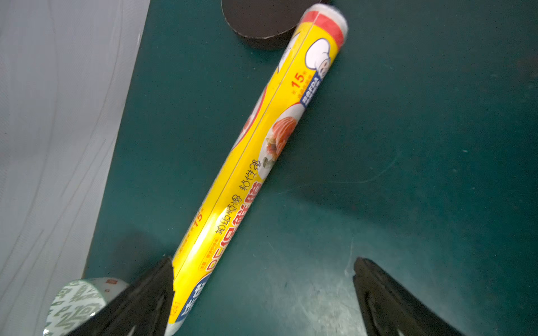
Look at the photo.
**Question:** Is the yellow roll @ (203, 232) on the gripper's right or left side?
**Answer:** Left

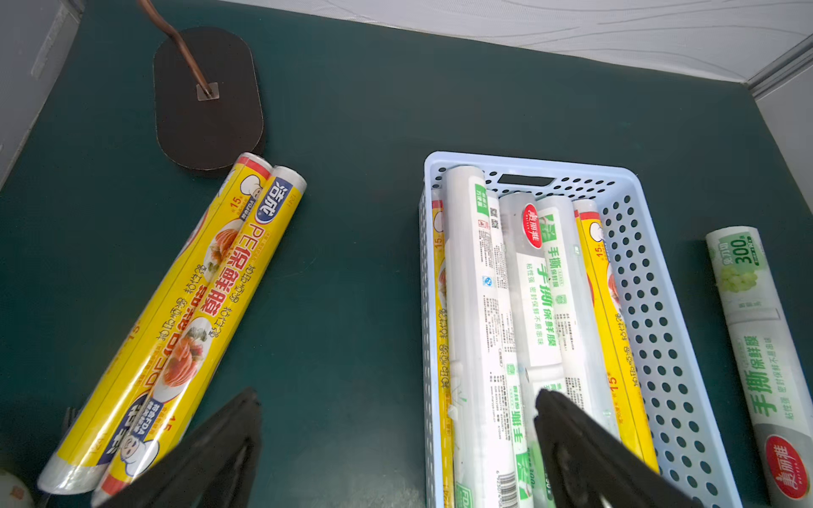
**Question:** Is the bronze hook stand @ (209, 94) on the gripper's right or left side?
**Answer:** Left

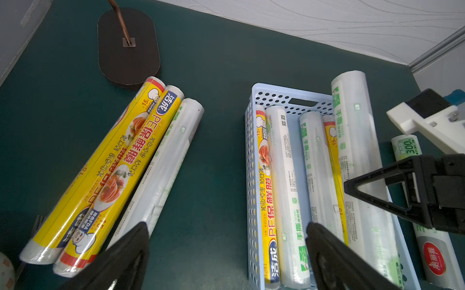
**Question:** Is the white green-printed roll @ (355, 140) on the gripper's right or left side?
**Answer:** Right

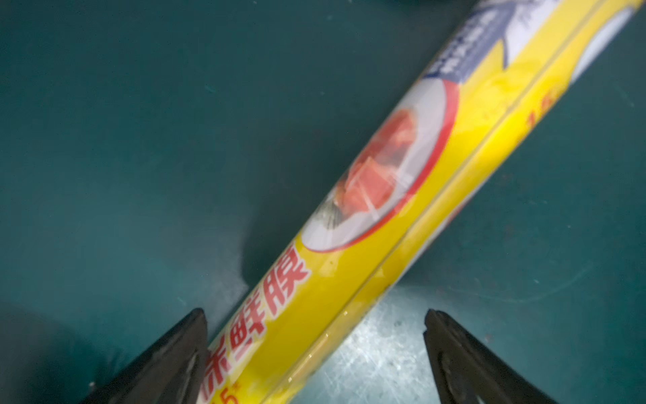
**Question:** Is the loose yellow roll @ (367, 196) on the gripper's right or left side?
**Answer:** Right

